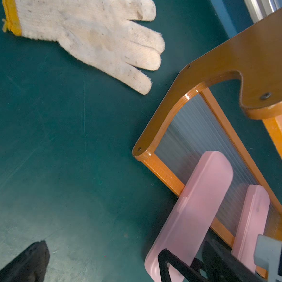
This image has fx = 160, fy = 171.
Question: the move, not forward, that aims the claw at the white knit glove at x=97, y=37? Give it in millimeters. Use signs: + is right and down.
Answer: (-35, -117)

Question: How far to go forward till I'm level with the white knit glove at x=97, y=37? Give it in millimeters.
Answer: 181

